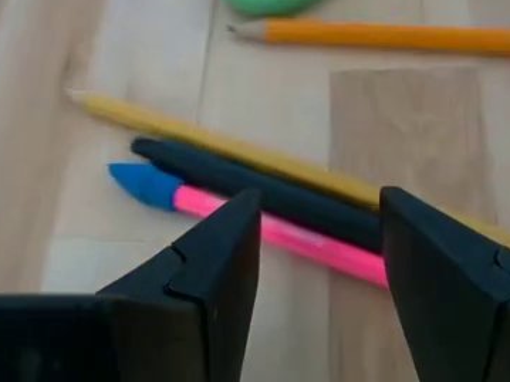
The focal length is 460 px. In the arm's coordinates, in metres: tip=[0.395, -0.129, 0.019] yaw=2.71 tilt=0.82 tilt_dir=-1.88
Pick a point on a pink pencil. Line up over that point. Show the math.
Pink pencil: pixel (291, 232)
Spot straight below the gripper: (326, 231)
Error right in the image ~ -0.009 m
Error up in the image ~ 0.000 m
Image right, in the arm's axes = (cos(yaw), sin(yaw)) = (cos(2.71), sin(2.71)) = (-0.908, 0.418)
Image up, in the arm's axes = (-sin(yaw), cos(yaw)) = (-0.418, -0.908)
Move = error right * image right + error up * image up = -0.009 * (-0.908, 0.418) + 0.000 * (-0.418, -0.908) = (0.008, -0.004) m
New position = tip + move = (0.395, -0.129) + (0.008, -0.004) = (0.403, -0.133) m
Distance to move = sqrt(0.008**2 + (-0.004)**2) = 0.009 m
Lined up before the move (within 0.02 m)? 0.009 < 0.02, so yes
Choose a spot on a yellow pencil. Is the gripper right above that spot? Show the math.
Yellow pencil: pixel (250, 156)
Spot straight below the gripper: (326, 231)
Error right in the image ~ -0.022 m
Error up in the image ~ 0.023 m
Image right, in the arm's axes = (cos(yaw), sin(yaw)) = (cos(2.71), sin(2.71)) = (-0.908, 0.418)
Image up, in the arm's axes = (-sin(yaw), cos(yaw)) = (-0.418, -0.908)
Move = error right * image right + error up * image up = -0.022 * (-0.908, 0.418) + 0.023 * (-0.418, -0.908) = (0.010, -0.030) m
New position = tip + move = (0.395, -0.129) + (0.010, -0.030) = (0.405, -0.159) m
Distance to move = sqrt(0.010**2 + (-0.030)**2) = 0.032 m
Lined up (within 0.02 m)? 0.032 >= 0.02, so no
